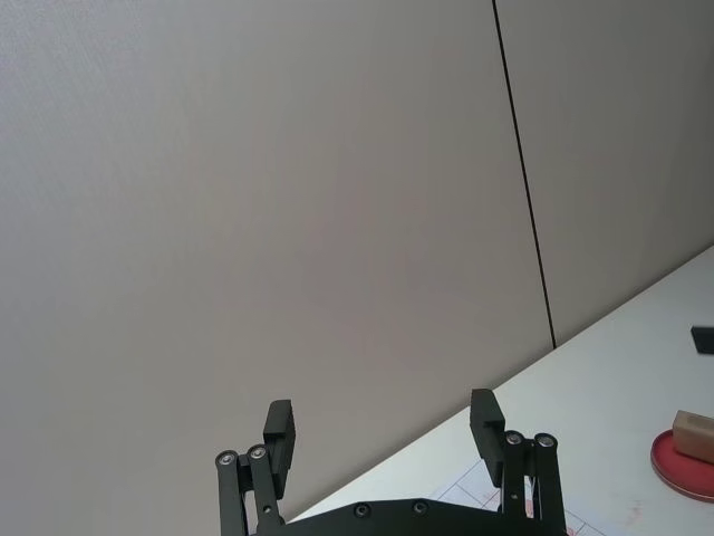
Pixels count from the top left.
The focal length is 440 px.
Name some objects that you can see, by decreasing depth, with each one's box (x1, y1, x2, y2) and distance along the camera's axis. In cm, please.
1. red plate: [650, 430, 714, 502]; 33.6 cm
2. brown wooden block: [673, 411, 714, 463]; 33.3 cm

